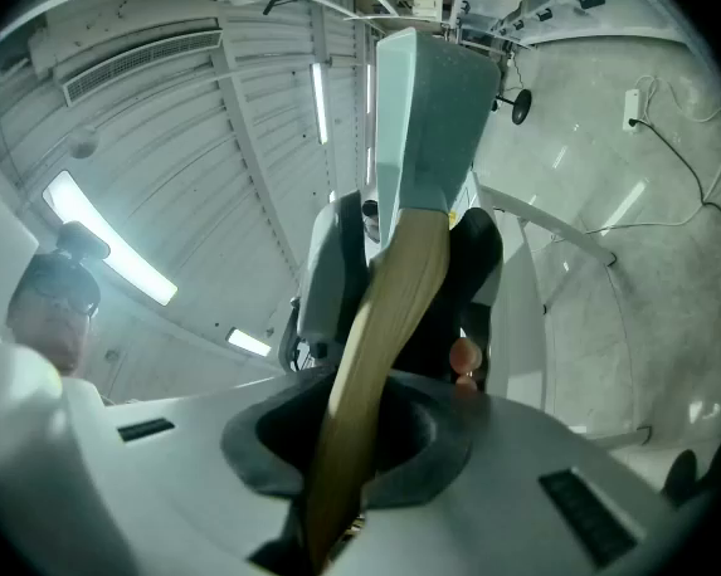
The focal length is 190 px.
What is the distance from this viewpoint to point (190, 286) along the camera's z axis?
1601mm

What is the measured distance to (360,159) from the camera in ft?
15.054

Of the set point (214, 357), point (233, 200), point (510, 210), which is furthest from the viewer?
point (214, 357)

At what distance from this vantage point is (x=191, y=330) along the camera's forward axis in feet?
5.684

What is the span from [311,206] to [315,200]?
0.580ft

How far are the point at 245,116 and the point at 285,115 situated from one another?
2.902 feet

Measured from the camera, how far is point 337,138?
330.9 centimetres

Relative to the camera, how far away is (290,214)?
9.514ft

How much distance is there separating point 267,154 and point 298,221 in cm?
137.3

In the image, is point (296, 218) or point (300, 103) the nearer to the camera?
point (300, 103)

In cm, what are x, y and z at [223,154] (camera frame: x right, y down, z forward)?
(-138.9, -135.7, 140.5)

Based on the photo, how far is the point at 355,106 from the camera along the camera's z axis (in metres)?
3.373

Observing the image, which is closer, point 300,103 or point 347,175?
point 300,103

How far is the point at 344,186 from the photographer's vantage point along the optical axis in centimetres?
443.4

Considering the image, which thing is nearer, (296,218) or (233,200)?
(233,200)

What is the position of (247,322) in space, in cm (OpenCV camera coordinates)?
(-177.6, 56.6, 271.3)

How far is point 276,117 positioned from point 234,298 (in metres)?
2.493

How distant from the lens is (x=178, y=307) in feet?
4.924

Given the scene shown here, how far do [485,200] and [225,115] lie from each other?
2326 millimetres

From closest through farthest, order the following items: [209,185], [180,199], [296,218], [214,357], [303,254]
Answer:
[180,199] → [209,185] → [214,357] → [296,218] → [303,254]

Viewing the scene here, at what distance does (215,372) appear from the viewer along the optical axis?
2.207 metres

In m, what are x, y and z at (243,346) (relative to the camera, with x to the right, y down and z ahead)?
(-1.535, 0.795, 2.231)

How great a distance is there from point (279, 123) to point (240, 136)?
0.777m
